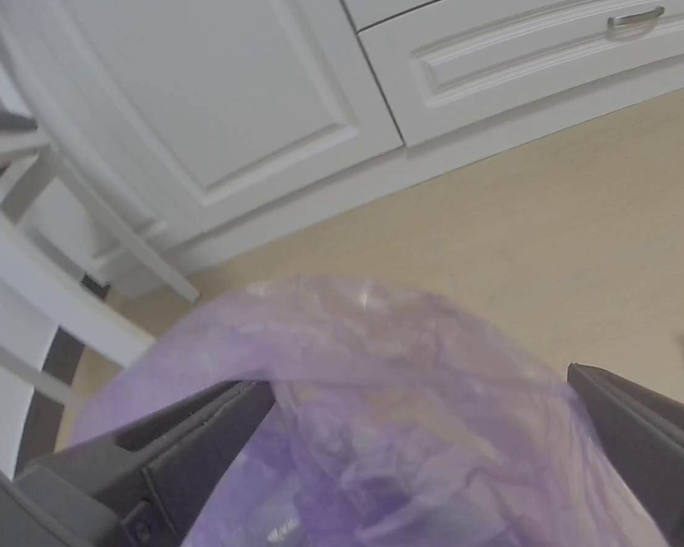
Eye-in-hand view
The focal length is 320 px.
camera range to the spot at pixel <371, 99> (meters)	0.387
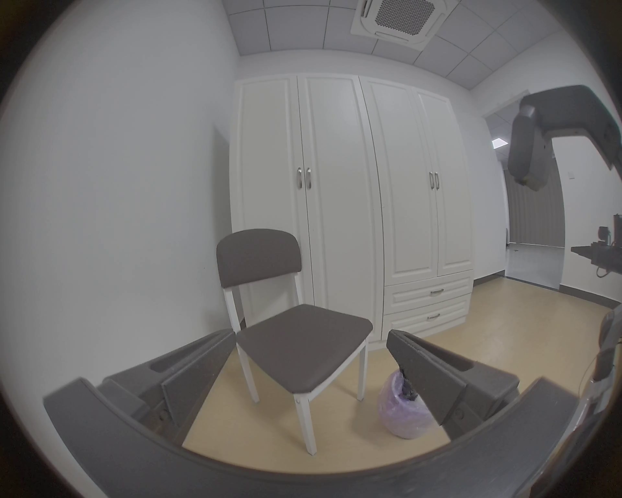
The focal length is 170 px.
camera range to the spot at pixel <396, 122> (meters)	0.797
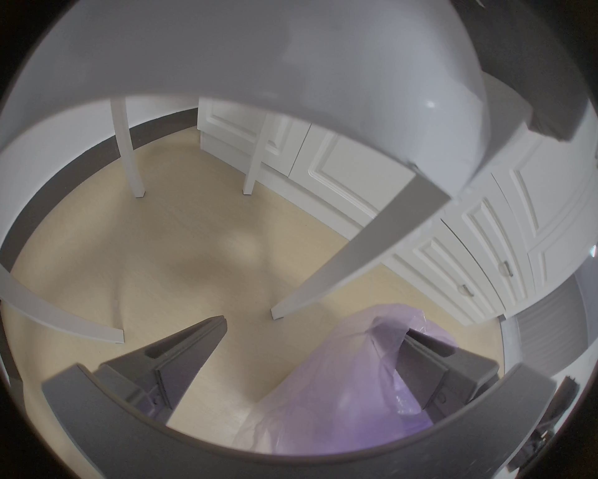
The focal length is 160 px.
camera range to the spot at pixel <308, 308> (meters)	0.365
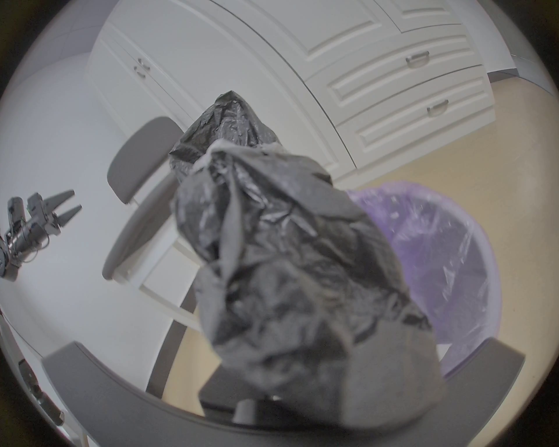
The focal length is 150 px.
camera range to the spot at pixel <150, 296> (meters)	0.262
